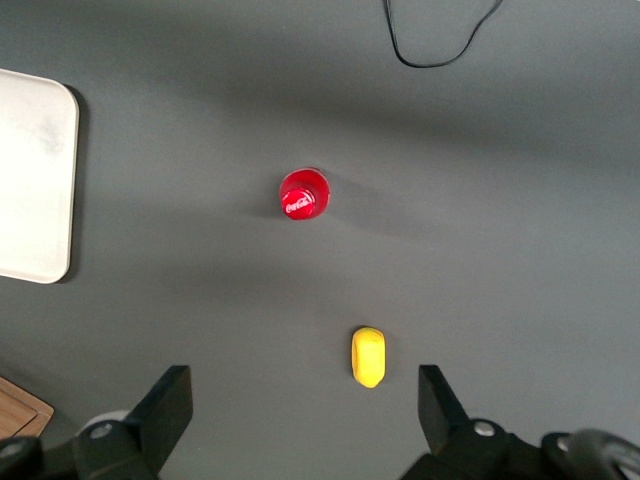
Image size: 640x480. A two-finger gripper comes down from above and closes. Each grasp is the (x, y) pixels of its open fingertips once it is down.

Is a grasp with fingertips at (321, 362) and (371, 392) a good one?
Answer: No

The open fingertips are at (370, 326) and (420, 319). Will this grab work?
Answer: No

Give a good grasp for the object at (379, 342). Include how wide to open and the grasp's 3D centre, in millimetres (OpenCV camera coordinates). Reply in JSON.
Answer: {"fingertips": [[344, 353], [390, 352]], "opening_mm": 63, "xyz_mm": [59, 156, 534]}

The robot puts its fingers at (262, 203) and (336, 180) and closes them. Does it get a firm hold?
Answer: Yes

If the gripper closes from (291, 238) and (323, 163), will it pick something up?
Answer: Yes

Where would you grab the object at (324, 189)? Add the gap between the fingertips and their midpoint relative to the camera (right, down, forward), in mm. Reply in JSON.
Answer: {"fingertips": [[280, 174], [328, 209]], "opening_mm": 53, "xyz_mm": [-18, -44, 348]}

